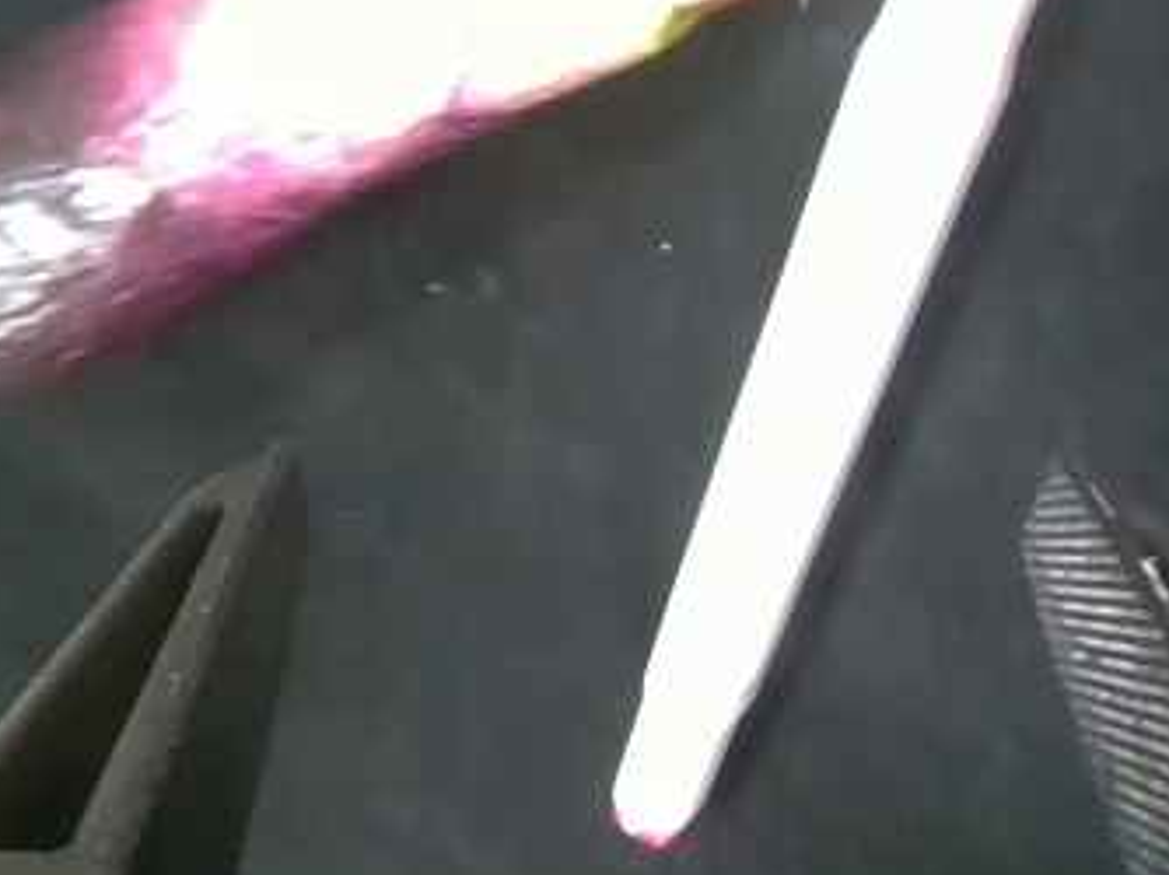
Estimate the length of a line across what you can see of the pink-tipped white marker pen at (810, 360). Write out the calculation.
Actual size: about 1.6 cm
Endpoints: (758, 341), (883, 388)
Apparent size = sqrt((883 - 758)^2 + (388 - 341)^2) = 134 px
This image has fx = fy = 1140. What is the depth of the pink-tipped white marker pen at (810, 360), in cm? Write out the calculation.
Distance = focal length * actual size / apparent size = 1140 * 1.6 / 134 = 13.6 cm
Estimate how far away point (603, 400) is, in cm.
16.4
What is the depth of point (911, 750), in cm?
16.6
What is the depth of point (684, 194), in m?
0.144
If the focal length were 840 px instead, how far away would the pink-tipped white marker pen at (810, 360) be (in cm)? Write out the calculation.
Distance = focal length * actual size / apparent size = 840 * 1.6 / 134 = 10.0 cm
